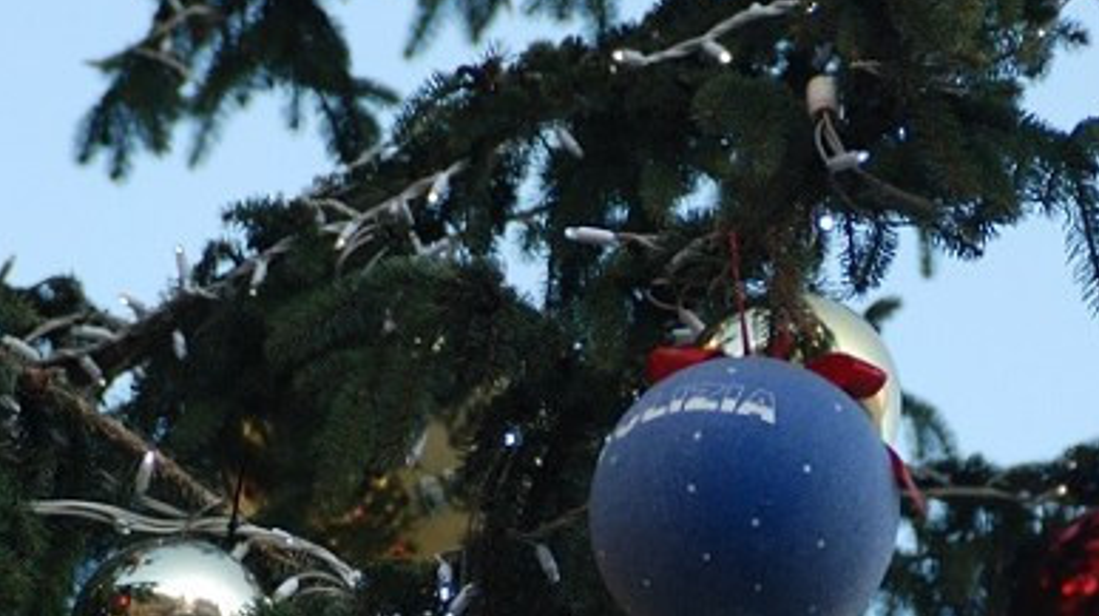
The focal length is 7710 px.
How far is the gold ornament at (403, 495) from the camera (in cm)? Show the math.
Opposite edges: (349, 556), (464, 449)
True span ≈ 25.9 cm
Apparent span = √((464 − 349)² + (556 − 449)²) = 157 px
Distance = focal length × true span ÷ apparent span = 7710 × 25.9 ÷ 157 = 1271.9 cm
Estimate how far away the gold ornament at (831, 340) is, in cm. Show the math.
Opposite edges: (713, 330), (901, 435)
True span ≈ 26.1 cm
Apparent span = √((901 − 713)² + (435 − 330)²) = 215 px
Distance = focal length × true span ÷ apparent span = 7710 × 26.1 ÷ 215 = 936.0 cm
